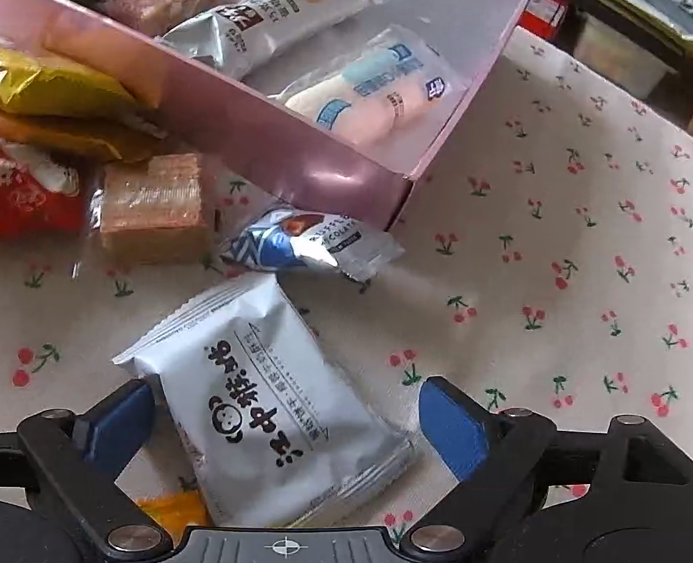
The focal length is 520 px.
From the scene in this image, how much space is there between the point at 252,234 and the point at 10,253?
0.304 feet

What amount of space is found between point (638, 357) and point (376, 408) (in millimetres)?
126

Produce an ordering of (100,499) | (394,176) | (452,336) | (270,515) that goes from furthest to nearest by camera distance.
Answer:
(452,336), (394,176), (270,515), (100,499)

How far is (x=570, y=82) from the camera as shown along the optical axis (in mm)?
304

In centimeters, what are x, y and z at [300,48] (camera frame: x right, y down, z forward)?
(-2.2, -12.2, 25.2)

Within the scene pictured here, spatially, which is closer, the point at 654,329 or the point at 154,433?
the point at 154,433

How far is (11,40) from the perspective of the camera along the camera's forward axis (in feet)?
0.692

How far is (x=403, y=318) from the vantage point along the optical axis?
0.189 meters

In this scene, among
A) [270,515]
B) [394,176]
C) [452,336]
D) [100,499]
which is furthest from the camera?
[452,336]

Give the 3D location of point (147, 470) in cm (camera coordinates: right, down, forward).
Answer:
(-5.9, 5.8, 14.1)

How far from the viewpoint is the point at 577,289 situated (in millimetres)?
215

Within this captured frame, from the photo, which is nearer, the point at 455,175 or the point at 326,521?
the point at 326,521

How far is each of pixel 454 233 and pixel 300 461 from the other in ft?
0.382

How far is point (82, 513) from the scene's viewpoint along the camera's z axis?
0.191ft

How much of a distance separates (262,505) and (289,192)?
11.5 centimetres

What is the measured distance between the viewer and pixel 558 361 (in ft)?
0.636

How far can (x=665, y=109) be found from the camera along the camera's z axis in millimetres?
941

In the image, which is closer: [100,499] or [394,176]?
[100,499]

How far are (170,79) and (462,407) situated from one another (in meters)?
0.155

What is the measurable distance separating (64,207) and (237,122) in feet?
0.233

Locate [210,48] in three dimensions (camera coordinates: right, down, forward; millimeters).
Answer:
(-58, -101, 203)

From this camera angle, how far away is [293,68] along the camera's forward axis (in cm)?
24.2

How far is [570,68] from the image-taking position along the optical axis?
0.313 metres
